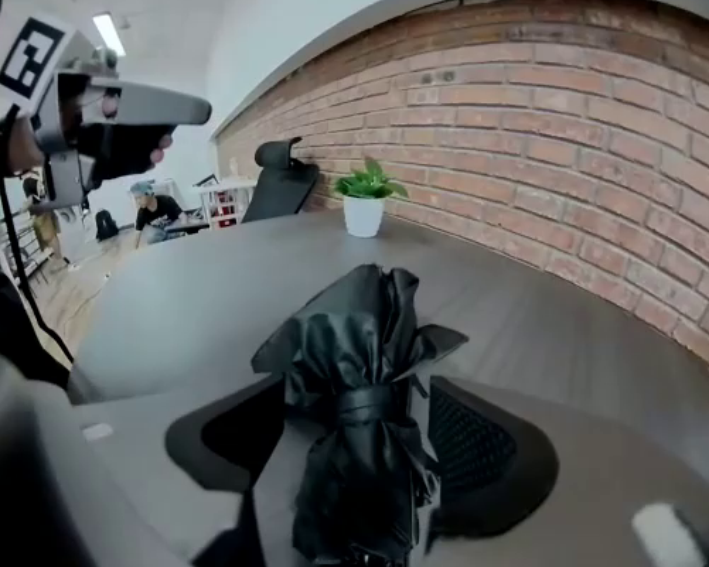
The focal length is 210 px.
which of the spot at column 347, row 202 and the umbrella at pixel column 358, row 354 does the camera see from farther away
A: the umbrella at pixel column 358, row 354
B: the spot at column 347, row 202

B

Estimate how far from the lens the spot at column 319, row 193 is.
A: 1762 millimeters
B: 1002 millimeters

B

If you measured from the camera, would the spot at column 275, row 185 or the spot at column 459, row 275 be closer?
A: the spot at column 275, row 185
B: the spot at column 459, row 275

B

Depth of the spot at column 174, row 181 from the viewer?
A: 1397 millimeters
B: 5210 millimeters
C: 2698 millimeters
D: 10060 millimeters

C

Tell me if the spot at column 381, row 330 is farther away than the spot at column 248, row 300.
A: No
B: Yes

A

